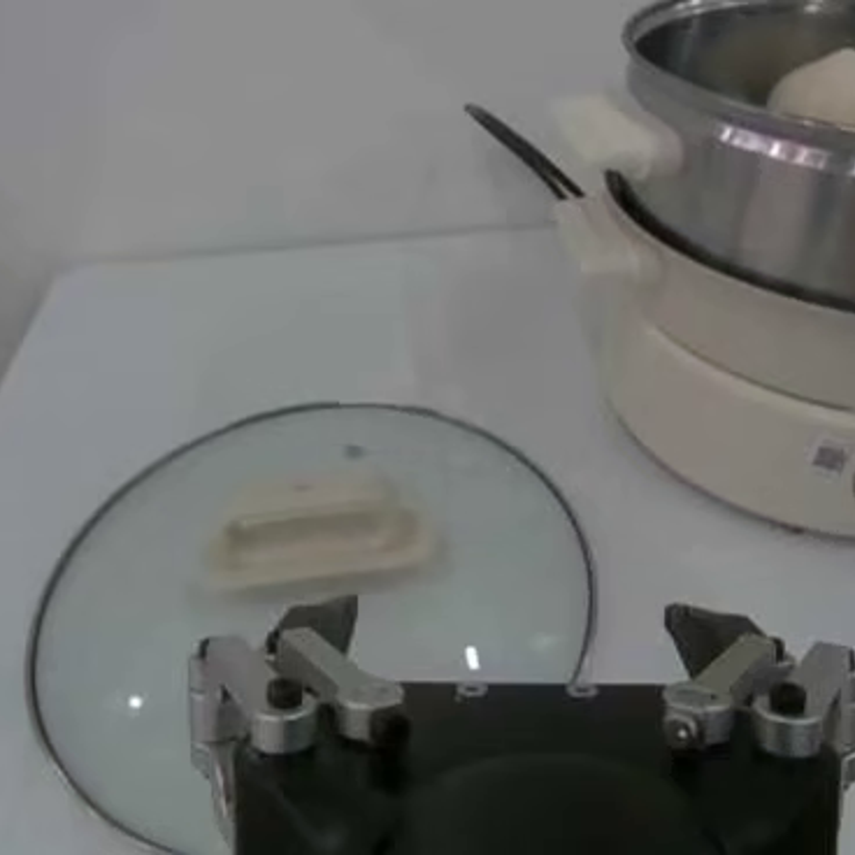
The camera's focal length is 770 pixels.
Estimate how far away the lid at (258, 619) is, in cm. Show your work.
Actual size ≈ 27.6 cm
Edge pixels: (35, 727), (546, 481)
Apparent size = sqrt((546 - 35)^2 + (727 - 481)^2) = 567 px
Depth = focal length * actual size / apparent size = 770 * 27.6 / 567 = 37.5 cm
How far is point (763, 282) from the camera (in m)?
0.343
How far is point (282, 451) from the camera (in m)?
0.459
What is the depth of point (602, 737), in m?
0.148
